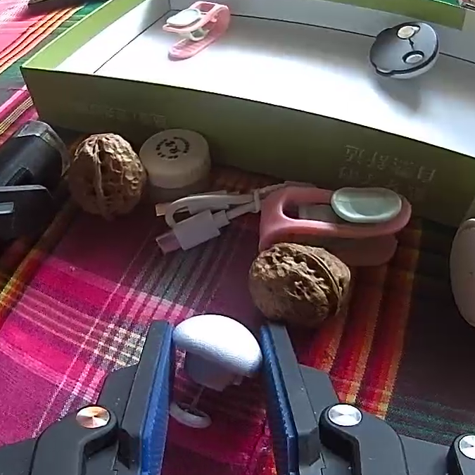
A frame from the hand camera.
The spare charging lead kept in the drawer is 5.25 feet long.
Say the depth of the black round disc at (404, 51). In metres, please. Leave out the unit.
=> 0.201
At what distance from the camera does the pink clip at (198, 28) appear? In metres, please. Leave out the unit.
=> 0.242
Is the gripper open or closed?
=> The gripper is open, with its jaws apart on either side of a white rounded object.
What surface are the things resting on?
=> A red plaid cloth
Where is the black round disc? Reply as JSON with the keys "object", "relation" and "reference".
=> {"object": "black round disc", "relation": "in", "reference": "green-sided box"}
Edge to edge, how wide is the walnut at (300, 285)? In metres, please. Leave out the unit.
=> 0.030
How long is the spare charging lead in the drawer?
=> The spare charging lead is 5.25 feet long.
